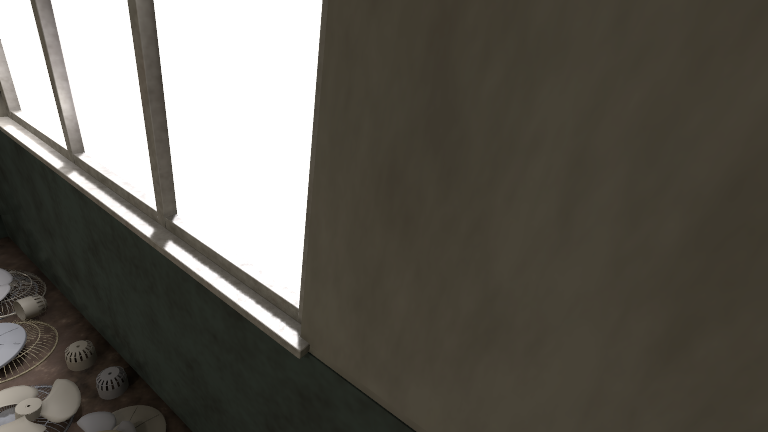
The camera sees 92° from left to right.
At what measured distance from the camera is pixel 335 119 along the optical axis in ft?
1.910

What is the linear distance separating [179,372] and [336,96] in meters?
1.267

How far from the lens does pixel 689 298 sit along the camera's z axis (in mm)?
394

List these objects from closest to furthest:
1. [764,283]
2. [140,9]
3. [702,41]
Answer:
[702,41] → [764,283] → [140,9]

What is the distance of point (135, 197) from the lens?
1.164 m

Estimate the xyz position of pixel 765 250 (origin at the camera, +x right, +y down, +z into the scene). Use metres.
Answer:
(0.357, 0.032, 0.348)

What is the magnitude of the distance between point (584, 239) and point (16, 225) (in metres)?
2.798

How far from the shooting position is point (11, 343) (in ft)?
5.155

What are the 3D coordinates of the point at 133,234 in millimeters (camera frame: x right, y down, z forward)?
(-791, 58, 1173)

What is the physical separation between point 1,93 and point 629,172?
227.1 cm

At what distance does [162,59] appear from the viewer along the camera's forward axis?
921 mm

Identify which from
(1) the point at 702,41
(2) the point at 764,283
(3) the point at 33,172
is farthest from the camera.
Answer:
(3) the point at 33,172

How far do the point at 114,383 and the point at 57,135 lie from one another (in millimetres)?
1016

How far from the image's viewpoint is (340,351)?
0.768 meters

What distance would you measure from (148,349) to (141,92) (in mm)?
1031

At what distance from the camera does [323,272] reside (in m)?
0.717

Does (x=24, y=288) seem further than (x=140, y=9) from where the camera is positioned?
Yes

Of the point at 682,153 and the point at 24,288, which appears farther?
the point at 24,288

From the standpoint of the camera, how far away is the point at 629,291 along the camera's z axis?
0.424m

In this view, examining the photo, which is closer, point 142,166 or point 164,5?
point 164,5

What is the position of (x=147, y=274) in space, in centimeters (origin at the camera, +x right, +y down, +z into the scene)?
(-77.3, 19.1, 121.4)

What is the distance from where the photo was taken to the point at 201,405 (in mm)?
1324

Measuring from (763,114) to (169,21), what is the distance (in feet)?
3.433
